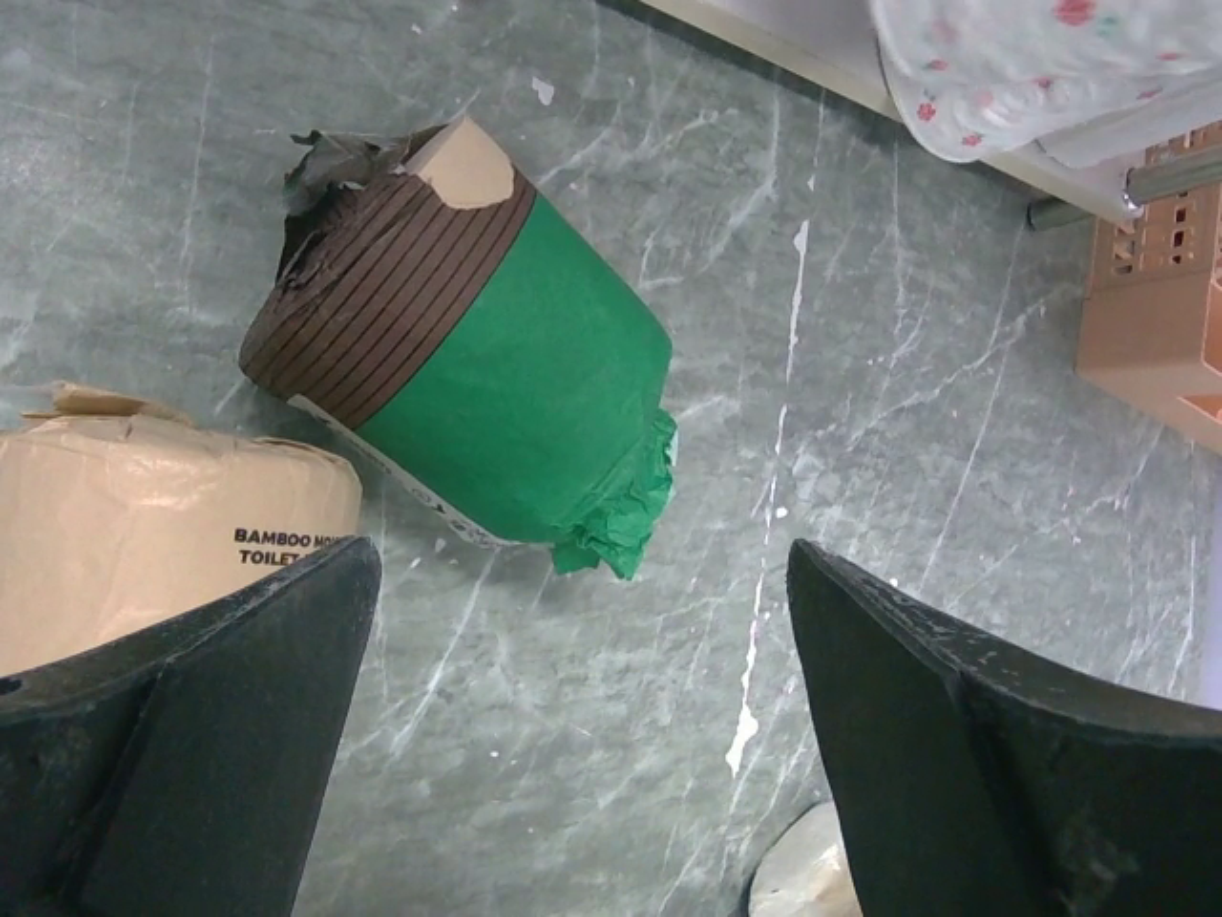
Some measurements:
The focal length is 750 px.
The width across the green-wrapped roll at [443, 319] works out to 0.102 m.
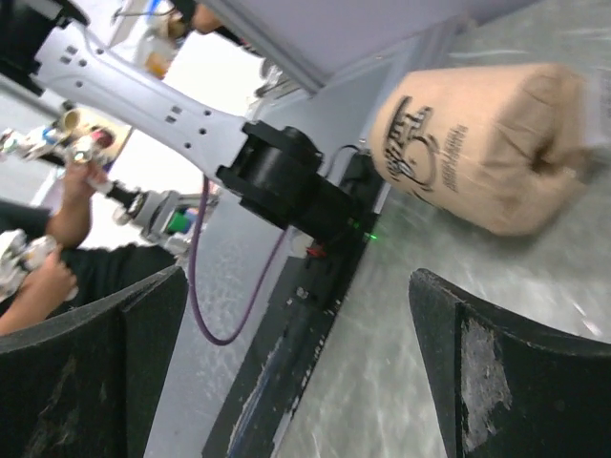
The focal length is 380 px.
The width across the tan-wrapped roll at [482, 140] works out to 0.138 m.
